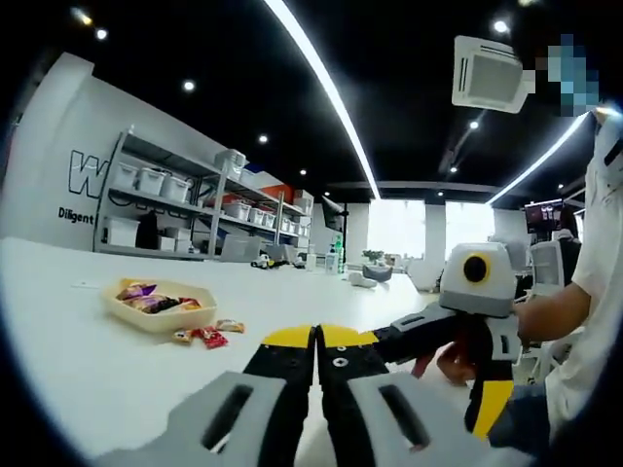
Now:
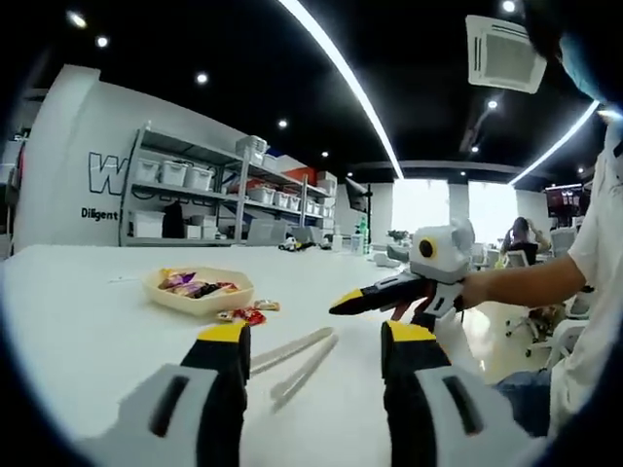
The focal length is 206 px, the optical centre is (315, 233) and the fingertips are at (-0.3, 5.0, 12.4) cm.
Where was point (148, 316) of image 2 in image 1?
[103, 330]
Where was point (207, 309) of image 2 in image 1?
[164, 327]
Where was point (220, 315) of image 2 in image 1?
[177, 334]
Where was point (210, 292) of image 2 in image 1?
[168, 307]
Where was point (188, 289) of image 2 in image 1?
[146, 302]
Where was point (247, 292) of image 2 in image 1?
[209, 310]
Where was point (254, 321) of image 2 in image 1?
[213, 343]
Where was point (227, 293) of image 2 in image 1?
[186, 310]
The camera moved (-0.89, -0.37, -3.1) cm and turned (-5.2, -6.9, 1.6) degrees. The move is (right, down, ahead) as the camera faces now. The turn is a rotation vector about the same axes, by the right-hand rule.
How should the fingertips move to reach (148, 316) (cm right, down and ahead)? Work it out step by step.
Same point in image 1: (103, 330)
Lens distortion: too large to triangulate
Depth by eye ≈ 19.1 cm
Right of the camera ≈ -22.5 cm
Down from the camera ≈ 11.2 cm
Offset = (right, down, depth) - fingertips = (-22.5, 11.2, 19.1) - (-0.3, 5.0, 12.4) = (-22.2, 6.2, 6.7) cm
Between the fingers? no
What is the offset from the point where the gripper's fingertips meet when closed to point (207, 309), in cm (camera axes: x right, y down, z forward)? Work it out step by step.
Same point in image 1: (164, 327)
Lens distortion: too large to triangulate
Depth by eye ≈ 23.2 cm
Right of the camera ≈ -14.2 cm
Down from the camera ≈ 10.1 cm
Offset = (right, down, depth) - fingertips = (-14.2, 10.1, 23.2) - (-0.3, 5.0, 12.4) = (-13.9, 5.1, 10.8) cm
Between the fingers? no
